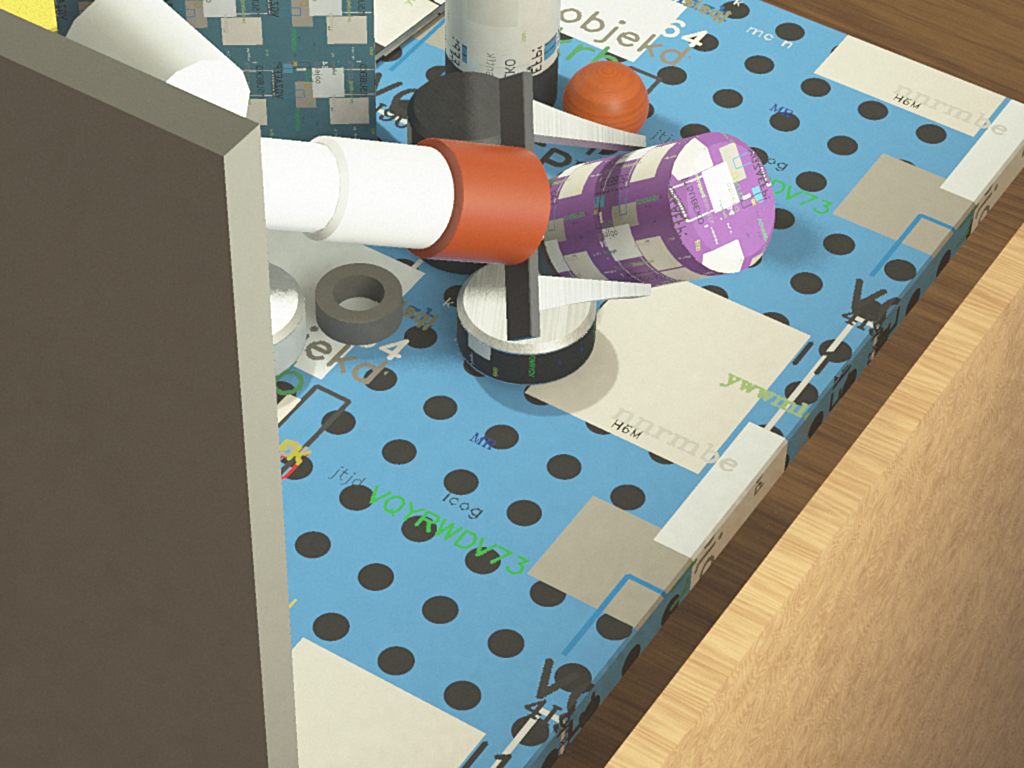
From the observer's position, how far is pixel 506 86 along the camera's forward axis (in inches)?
53.52

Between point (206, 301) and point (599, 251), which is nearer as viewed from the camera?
point (206, 301)

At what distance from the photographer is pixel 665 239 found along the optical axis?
1.35 m

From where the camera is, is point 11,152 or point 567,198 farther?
point 567,198

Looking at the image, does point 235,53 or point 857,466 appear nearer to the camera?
point 857,466

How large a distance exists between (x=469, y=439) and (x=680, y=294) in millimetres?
182

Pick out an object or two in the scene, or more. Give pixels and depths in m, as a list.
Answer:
- jar [660, 214]: 1.343 m

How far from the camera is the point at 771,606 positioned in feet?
4.16

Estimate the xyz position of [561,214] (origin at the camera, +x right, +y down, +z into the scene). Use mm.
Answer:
(25, -86, 1404)

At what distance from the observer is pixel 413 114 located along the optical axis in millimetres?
1676

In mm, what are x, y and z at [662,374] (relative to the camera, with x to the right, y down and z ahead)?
(91, -6, 1677)

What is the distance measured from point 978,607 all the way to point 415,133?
0.44 meters

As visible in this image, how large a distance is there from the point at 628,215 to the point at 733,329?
0.36 meters

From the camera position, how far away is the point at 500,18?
5.813 ft

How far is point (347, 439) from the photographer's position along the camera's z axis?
1634 millimetres

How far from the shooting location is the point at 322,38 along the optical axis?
1.72 metres

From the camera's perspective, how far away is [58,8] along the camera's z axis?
5.558ft

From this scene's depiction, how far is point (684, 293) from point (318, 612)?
0.34m
